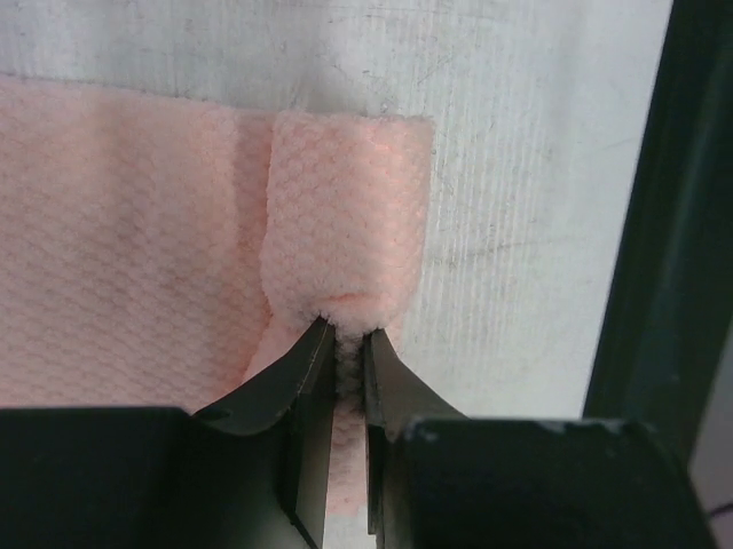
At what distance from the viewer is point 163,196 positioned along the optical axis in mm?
136

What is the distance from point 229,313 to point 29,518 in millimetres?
125

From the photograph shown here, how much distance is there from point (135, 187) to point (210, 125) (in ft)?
0.10

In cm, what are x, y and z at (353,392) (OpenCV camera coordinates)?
(-0.3, 3.4, 13.6)

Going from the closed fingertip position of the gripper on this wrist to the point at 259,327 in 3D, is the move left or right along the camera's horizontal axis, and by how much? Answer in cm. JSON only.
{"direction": "left", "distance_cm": 3.1}

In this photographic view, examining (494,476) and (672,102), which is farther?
(672,102)

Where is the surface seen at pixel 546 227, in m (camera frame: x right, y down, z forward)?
(0.087, -0.025, 0.213)

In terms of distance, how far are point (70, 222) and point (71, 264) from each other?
0.042 ft

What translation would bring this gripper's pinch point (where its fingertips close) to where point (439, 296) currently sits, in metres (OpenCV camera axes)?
(0.038, -0.010, 0.048)

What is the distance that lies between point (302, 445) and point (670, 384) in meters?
0.32

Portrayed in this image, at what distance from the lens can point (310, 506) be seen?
8.4 centimetres

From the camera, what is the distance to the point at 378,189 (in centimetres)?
12.8

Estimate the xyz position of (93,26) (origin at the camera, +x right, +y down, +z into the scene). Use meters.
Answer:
(-0.074, -0.069, 0.121)

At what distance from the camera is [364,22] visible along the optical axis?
15.1 cm

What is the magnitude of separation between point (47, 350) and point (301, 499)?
111 mm

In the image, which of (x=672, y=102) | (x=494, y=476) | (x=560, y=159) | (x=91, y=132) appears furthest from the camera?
(x=672, y=102)

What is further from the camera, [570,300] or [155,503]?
[570,300]

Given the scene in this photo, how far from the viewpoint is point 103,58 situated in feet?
0.41

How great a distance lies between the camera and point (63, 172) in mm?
126

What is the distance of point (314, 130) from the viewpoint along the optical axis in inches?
5.01

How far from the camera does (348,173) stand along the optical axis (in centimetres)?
12.7

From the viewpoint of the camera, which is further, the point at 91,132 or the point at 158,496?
the point at 91,132

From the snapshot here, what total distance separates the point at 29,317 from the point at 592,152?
9.25 inches

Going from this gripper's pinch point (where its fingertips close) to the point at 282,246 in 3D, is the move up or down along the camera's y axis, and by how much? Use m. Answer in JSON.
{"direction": "up", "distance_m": 0.027}

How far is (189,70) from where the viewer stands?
133 mm

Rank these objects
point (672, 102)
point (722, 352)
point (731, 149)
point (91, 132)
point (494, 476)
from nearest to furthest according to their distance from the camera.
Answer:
1. point (494, 476)
2. point (91, 132)
3. point (672, 102)
4. point (731, 149)
5. point (722, 352)

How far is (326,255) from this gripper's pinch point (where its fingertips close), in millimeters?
30
